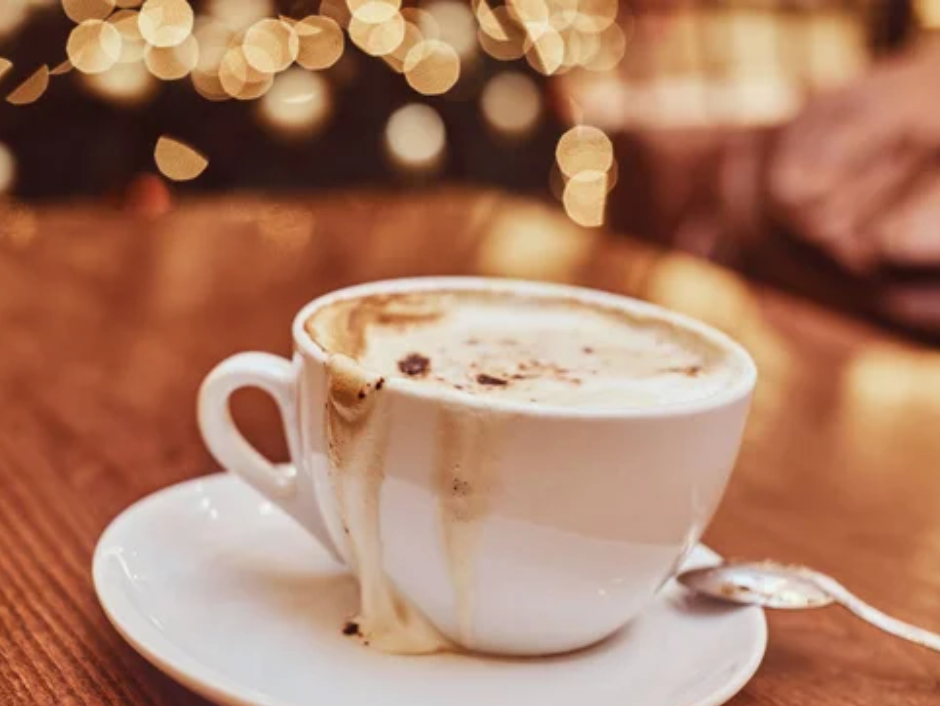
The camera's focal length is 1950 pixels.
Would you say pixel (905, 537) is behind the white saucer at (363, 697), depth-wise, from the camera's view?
yes

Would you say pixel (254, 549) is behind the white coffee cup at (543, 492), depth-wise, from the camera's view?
yes

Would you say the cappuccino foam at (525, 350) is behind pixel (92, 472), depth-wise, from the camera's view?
no

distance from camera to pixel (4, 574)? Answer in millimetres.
463 millimetres

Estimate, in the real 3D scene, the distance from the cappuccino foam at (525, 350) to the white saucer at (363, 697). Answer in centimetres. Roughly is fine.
10 centimetres

